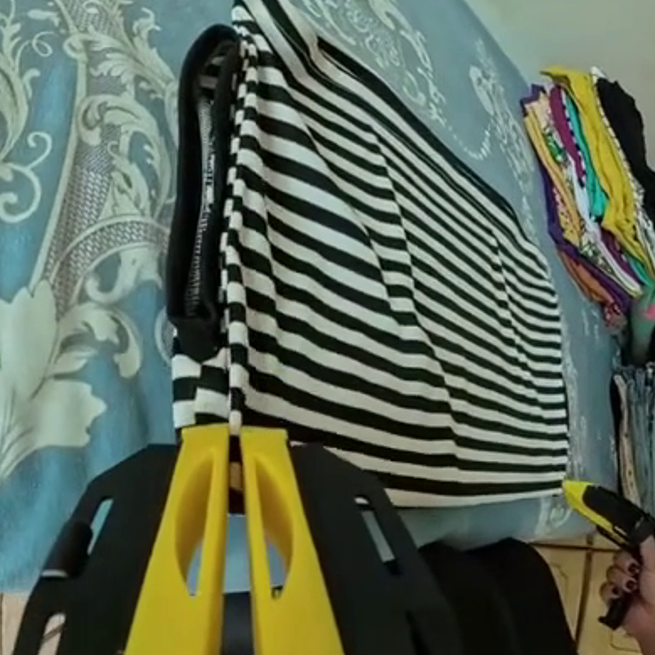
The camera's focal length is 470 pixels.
Tell me the distance from the camera to the surface at [340, 644].
2.5 inches
I'd like the distance from the camera to the surface at [548, 224].
36.4 inches
Are the camera and the surface at [108, 430] more than 3 inches apart?
yes
For my depth test, please say which of the surface at [54, 361] and the surface at [69, 98] is the farther object.
the surface at [69, 98]
I'd like the distance from the camera to the surface at [571, 558].
60.2 inches
Depth to the surface at [164, 157], please.
10.1 inches
In the actual world, the surface at [340, 644] is how far from the surface at [54, 361]?
6.7 inches
